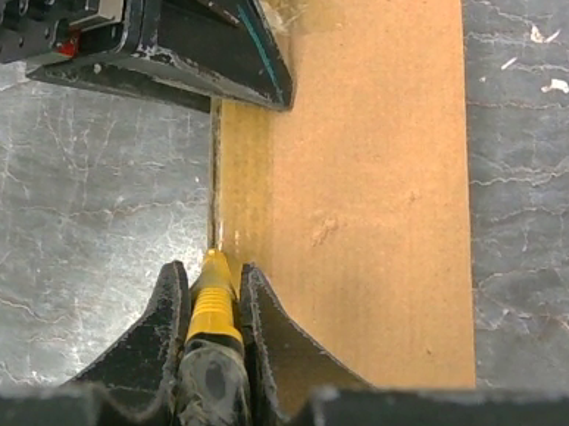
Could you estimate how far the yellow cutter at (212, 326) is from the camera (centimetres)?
10.0 centimetres.

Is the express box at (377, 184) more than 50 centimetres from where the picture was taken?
No.

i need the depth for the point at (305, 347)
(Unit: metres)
Around 0.094 metres.

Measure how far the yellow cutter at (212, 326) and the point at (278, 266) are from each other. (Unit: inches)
4.5 inches or so.

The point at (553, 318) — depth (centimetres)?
It's 25.0 centimetres away.

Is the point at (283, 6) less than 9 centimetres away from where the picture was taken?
No.

